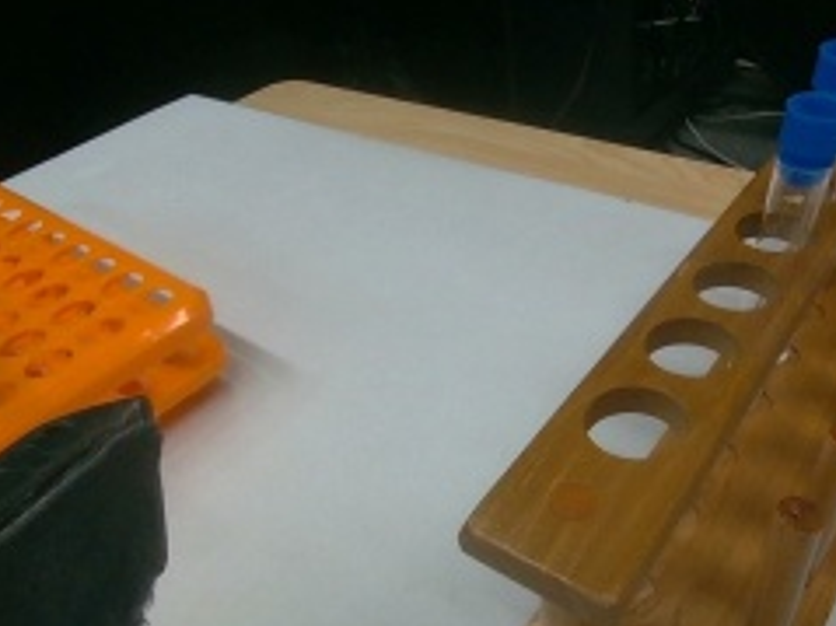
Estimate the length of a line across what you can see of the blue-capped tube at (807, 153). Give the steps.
True size ≈ 4.1 cm
Edges: (784, 249), (822, 96)
Size in pixels = √((822 - 784)² + (249 - 96)²) = 158 px
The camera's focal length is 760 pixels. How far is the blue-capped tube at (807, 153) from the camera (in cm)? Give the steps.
Distance = focal length × true size / size in pixels = 760 × 4.1 / 158 = 19.7 cm
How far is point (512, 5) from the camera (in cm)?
146.0
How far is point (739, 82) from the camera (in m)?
2.000
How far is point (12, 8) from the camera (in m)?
1.008
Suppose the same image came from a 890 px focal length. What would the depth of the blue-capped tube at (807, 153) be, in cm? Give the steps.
Distance = focal length × true size / size in pixels = 890 × 4.1 / 158 = 23.1 cm
